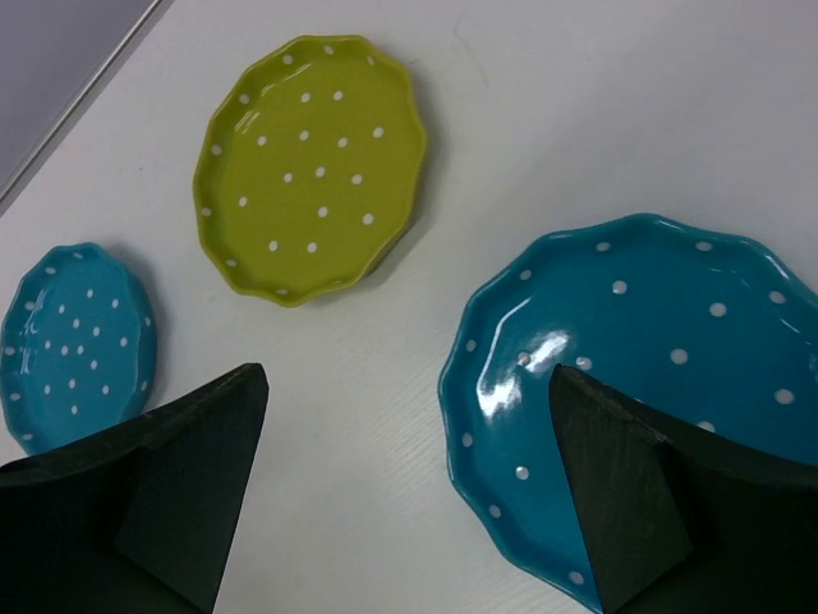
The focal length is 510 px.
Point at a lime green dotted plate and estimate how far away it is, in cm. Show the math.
Position in the image: (308, 172)
Opposite edges: (272, 300), (348, 35)
Span in the image = sqrt((348 - 272)^2 + (300 - 35)^2) = 276 px
True span ≈ 18.8 cm
Depth = focal length * true span / span in the image = 510 * 18.8 / 276 = 34.7 cm
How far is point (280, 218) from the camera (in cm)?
36.7
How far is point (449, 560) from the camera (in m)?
0.30
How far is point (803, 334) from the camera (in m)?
0.23
